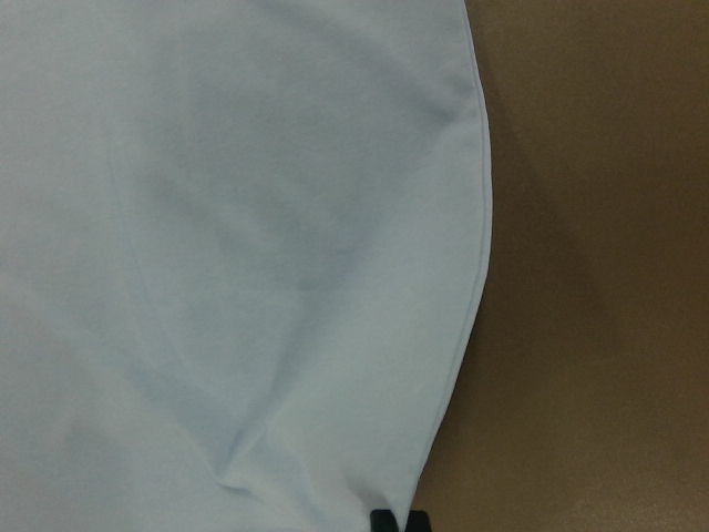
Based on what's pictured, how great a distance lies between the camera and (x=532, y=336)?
0.769ft

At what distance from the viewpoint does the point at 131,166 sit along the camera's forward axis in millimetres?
269

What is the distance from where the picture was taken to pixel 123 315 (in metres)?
0.271

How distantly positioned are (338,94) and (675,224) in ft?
0.535

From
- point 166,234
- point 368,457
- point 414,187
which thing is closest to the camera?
point 368,457

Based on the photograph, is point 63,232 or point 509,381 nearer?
point 509,381

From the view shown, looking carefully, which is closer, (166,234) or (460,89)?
(460,89)

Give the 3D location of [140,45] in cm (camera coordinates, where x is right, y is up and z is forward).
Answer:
(-11.3, 11.4, 26.7)

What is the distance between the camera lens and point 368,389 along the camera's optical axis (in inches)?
9.06

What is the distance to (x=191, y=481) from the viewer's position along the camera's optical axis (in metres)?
0.264

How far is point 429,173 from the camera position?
0.789ft

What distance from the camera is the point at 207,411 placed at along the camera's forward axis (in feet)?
0.858

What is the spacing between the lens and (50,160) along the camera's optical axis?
0.278m

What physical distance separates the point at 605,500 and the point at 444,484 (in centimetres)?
7.1

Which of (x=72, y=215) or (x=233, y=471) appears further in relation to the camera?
(x=72, y=215)

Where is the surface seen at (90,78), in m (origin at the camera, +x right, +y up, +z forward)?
(-0.142, 0.100, 0.273)

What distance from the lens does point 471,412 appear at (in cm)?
24.0

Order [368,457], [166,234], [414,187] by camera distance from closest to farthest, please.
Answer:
1. [368,457]
2. [414,187]
3. [166,234]

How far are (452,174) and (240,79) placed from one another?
0.383 ft

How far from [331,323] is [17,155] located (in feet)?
0.656

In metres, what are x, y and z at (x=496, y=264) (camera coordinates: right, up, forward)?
(0.065, 0.000, 0.237)

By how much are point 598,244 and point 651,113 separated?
62 millimetres

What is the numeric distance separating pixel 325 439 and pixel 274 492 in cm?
4.3
